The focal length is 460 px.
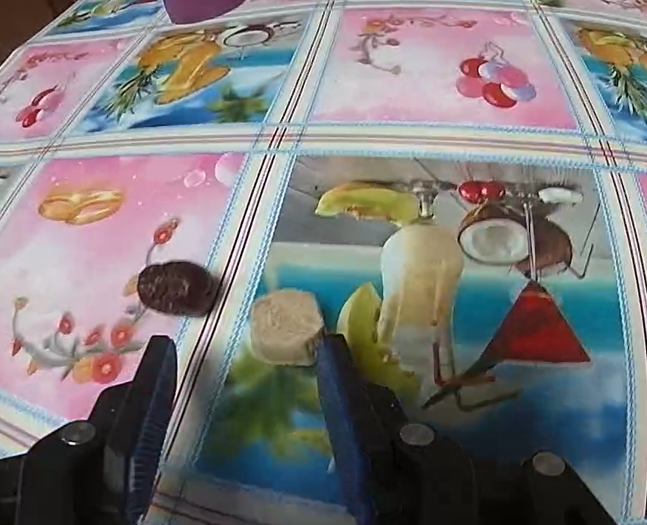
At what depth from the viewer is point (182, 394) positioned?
130mm

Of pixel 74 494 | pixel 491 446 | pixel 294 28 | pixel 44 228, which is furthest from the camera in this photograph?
pixel 294 28

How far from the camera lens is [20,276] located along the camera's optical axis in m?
0.17

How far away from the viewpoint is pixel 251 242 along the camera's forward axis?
162mm

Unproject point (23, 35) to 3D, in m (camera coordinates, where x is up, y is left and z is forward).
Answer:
(0.751, 0.959, 1.116)

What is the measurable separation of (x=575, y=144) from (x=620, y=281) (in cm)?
6.6

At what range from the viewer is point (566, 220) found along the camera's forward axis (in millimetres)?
147

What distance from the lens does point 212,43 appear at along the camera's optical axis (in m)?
0.27

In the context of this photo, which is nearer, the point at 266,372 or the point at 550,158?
the point at 266,372

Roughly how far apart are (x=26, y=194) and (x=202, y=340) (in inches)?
5.75

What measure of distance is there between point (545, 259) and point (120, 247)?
0.520 ft

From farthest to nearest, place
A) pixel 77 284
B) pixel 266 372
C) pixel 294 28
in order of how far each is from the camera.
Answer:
pixel 294 28 → pixel 77 284 → pixel 266 372

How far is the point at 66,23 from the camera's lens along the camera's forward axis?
342 mm

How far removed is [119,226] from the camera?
0.579ft

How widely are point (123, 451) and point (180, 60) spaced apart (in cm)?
25.6

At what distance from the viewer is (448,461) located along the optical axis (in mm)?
74

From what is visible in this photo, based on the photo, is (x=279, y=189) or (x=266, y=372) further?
(x=279, y=189)

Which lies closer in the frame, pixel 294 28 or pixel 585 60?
pixel 585 60

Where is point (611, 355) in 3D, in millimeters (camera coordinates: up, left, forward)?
(-29, -89, 117)

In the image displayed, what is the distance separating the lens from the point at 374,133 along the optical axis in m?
0.19

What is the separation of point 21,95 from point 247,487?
0.33m

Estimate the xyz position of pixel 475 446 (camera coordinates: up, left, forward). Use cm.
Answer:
(-4.9, -4.2, 11.1)

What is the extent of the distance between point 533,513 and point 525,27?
261mm
